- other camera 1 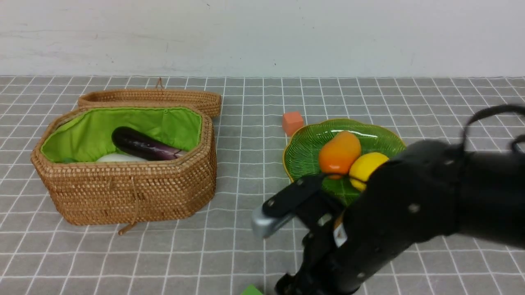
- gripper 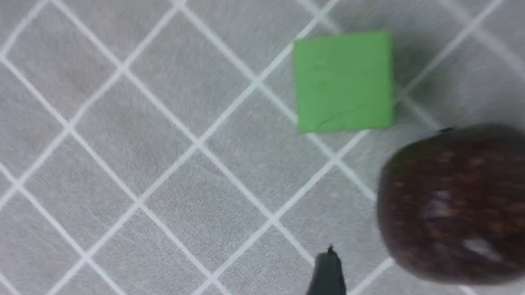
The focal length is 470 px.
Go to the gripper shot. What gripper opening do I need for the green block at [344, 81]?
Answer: ~1.4 inches.
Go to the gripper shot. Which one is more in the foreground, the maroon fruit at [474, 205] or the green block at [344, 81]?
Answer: The maroon fruit.
